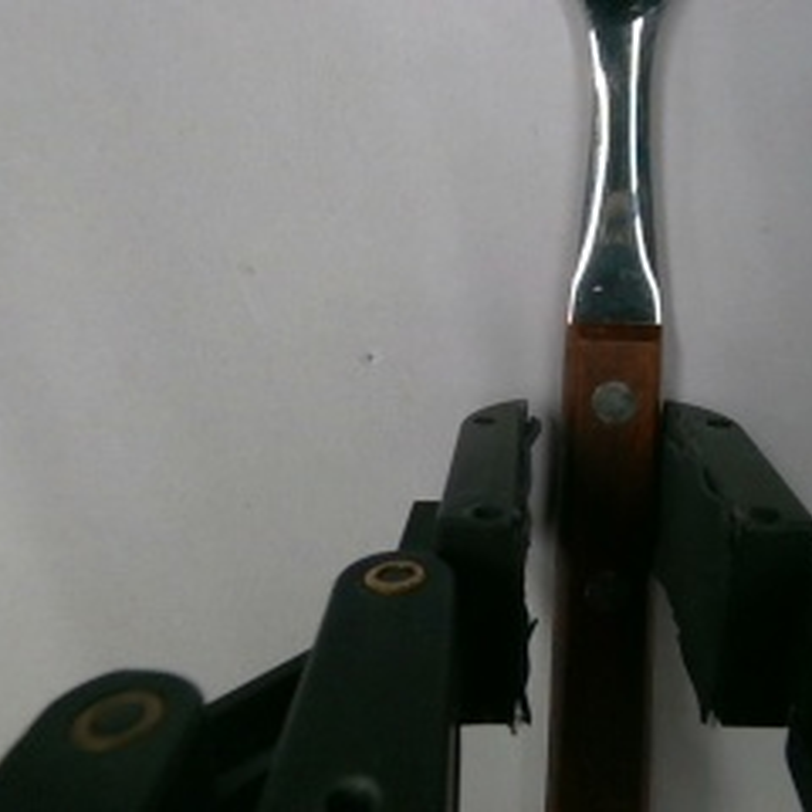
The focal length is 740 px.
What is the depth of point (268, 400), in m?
0.107
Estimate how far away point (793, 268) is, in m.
0.102
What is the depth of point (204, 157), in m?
0.101
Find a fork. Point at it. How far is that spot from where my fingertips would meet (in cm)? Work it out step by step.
Where the fingertips would meet: pixel (578, 462), depth ~ 11.2 cm
Fork: pixel (610, 444), depth ~ 8.9 cm
Ahead = object depth - fingertip depth = 8.9 - 11.2 = -2.3 cm
Right of the fingertips ~ 0.2 cm
Down from the fingertips ~ -0.4 cm
Total distance = sqrt(ahead**2 + right**2 + down**2) = sqrt((-2.3)**2 + 0.2**2 + (-0.4)**2) = 2.3 cm
